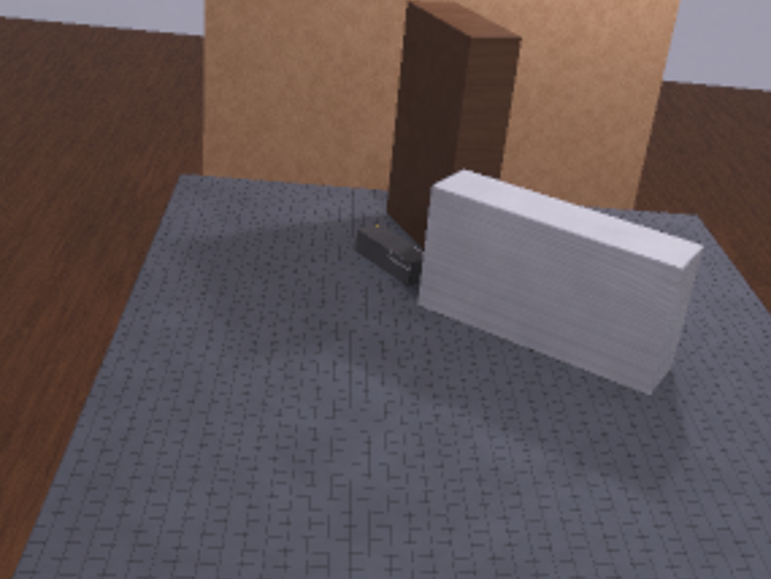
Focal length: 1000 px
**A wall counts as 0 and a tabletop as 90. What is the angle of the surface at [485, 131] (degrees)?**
0 deg

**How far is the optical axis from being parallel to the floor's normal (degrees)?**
62 deg

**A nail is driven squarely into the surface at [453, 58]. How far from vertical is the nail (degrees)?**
90 deg

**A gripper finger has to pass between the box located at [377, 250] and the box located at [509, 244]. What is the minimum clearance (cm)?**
1.9 cm

